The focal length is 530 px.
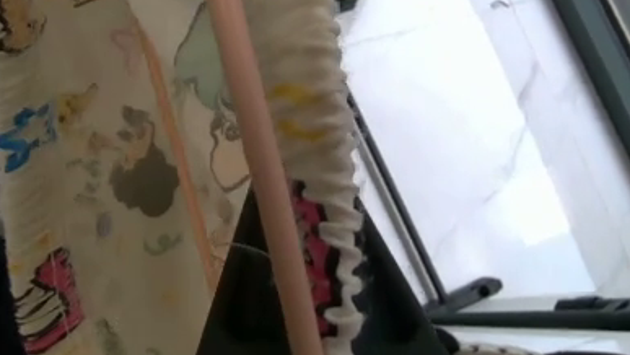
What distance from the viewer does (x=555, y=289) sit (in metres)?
1.265

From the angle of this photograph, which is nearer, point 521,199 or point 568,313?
point 568,313

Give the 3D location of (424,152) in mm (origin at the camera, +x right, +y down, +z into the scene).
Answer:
(248, -59, 1268)

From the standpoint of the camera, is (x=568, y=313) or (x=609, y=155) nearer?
(x=568, y=313)

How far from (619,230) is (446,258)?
1.495 feet

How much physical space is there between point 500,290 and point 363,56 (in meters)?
0.621

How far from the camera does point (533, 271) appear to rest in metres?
1.261

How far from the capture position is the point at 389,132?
4.138 feet

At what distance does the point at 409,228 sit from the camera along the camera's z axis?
1.203 m

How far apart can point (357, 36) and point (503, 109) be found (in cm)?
40.0

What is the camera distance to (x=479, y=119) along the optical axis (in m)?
1.323

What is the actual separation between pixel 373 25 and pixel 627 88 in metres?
0.649

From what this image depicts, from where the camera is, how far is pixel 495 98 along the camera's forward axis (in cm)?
134.8

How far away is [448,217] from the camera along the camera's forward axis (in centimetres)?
124.2

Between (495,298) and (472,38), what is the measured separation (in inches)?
25.15

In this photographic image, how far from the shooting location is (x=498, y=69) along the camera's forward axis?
137.1cm

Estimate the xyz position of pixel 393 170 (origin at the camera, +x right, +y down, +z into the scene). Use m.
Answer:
(0.173, -0.017, 1.236)

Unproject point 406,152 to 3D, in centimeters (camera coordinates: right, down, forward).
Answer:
(20.6, -5.9, 125.7)

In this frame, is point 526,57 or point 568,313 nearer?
point 568,313

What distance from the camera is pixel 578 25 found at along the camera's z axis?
1.424 meters

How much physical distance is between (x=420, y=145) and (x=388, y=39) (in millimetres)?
275
